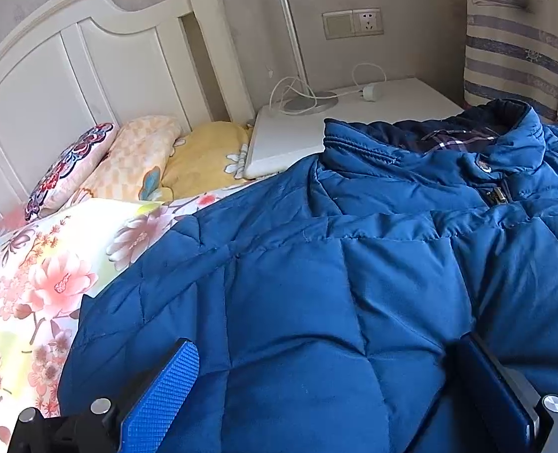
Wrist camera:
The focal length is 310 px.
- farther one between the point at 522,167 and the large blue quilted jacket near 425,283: the point at 522,167
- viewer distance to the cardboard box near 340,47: not visible
